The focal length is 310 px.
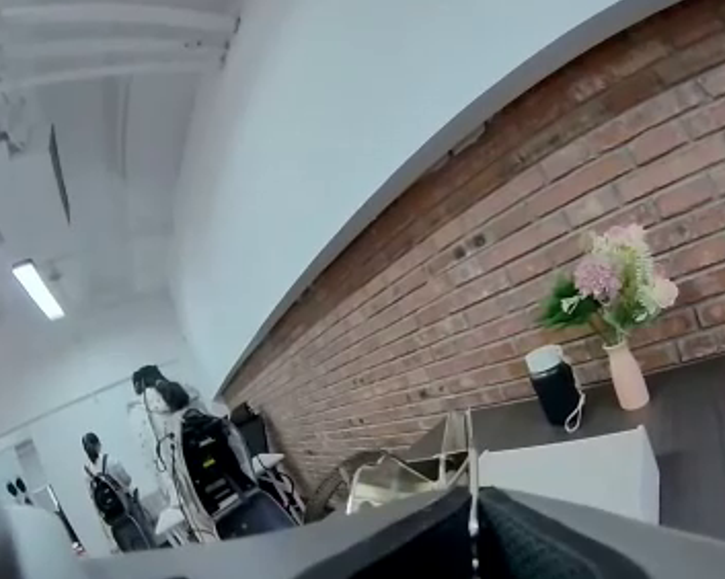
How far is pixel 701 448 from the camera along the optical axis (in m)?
0.195

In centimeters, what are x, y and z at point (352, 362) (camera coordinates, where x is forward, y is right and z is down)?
(132.4, -5.1, 30.5)

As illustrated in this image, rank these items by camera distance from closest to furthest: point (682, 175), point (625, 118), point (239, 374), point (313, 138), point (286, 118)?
1. point (682, 175)
2. point (625, 118)
3. point (313, 138)
4. point (286, 118)
5. point (239, 374)

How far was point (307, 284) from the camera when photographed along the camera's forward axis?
133.7 centimetres

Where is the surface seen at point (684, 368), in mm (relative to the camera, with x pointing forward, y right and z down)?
(364, 602, 136)

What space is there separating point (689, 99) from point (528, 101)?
0.330 metres

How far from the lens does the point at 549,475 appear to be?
0.860ft

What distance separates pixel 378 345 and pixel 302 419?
113.1 cm

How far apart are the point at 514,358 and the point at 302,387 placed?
1.381 m

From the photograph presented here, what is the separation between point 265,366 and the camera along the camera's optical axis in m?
2.217

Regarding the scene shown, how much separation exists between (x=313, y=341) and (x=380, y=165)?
0.995 metres

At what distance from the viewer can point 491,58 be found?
1.638 feet

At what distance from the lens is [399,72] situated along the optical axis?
678mm

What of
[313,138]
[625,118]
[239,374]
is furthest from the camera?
[239,374]

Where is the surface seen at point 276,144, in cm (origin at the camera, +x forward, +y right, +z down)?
(117.1, -33.5, -52.8)

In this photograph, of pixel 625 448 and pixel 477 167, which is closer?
pixel 625 448

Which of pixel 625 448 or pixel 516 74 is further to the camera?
pixel 516 74

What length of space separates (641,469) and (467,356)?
0.659 meters

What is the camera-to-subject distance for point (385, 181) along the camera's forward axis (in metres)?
0.774

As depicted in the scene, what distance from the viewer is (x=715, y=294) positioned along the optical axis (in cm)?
32.7

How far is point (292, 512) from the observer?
6.148ft

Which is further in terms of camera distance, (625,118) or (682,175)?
(625,118)

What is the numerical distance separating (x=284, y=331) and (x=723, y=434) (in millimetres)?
1833
